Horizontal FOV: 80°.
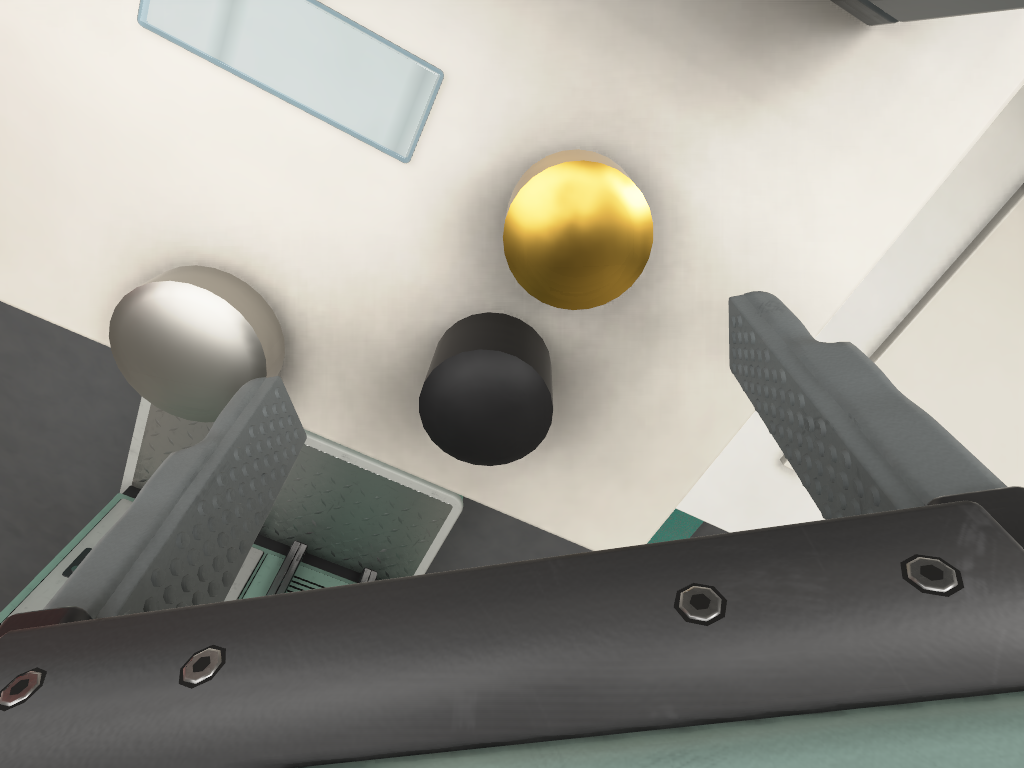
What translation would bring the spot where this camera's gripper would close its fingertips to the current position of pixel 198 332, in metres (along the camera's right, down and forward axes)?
(-0.083, -0.011, 0.013)

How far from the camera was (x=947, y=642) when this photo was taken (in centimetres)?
5.0

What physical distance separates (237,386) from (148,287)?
34mm

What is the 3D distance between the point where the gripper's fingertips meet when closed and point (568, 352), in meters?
0.035

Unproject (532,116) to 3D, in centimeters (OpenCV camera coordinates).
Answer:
(0.5, -6.7, 15.2)

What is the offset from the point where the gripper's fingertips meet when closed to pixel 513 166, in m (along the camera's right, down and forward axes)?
(0.003, -0.053, 0.005)

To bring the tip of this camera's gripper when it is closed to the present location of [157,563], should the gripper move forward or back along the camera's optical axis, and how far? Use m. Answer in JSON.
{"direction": "back", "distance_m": 0.052}

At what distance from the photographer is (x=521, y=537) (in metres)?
1.339

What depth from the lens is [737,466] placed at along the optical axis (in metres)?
0.606

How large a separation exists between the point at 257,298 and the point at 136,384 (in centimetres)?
4.3

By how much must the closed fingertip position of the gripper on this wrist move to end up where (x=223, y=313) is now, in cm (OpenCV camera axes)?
(-7.6, -1.6, 1.0)

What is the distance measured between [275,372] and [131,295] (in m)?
0.042

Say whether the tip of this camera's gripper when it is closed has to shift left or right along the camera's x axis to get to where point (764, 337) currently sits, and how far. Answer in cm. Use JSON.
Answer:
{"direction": "right", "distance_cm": 5.3}

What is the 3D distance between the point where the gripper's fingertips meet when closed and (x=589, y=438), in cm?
5.5

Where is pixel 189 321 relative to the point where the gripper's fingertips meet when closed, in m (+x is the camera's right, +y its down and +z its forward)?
(-0.085, -0.014, 0.011)

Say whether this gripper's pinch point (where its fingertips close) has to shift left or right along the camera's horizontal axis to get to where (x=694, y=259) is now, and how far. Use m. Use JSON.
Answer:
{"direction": "right", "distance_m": 0.052}

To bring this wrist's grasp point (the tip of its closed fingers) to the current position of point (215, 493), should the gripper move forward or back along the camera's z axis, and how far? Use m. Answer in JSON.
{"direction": "back", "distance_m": 0.034}

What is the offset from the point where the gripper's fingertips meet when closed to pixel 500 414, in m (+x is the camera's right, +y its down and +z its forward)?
(-0.001, 0.011, 0.005)

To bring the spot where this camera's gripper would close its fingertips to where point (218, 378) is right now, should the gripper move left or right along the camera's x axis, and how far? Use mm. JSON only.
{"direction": "left", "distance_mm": 81}

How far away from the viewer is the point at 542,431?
0.162 m
